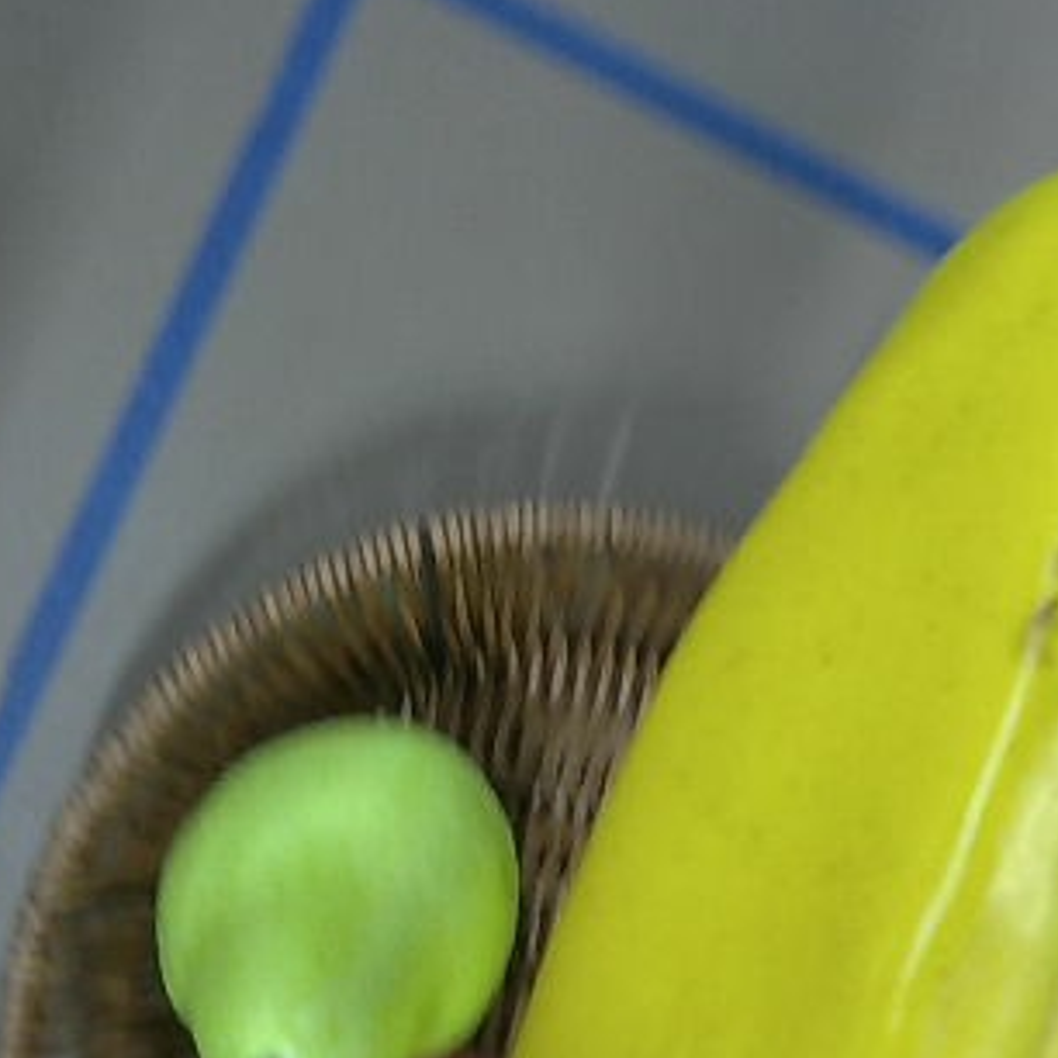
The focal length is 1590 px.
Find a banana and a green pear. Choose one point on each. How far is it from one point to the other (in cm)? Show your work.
Banana: at (793, 1014), depth ≈ 12.2 cm
Green pear: at (340, 883), depth ≈ 28.7 cm
Offset in the image plane ≈ 6.9 cm
Depth offset = 28.7 - 12.2 = 16.5 cm
Total distance = √(offset in the image plane² + depth offset²) = √(6.9² + 16.5²) = 17.9 cm
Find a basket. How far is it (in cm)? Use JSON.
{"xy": [516, 630], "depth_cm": 36.0}
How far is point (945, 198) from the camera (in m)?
0.381
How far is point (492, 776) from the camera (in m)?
0.360
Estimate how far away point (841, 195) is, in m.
0.377
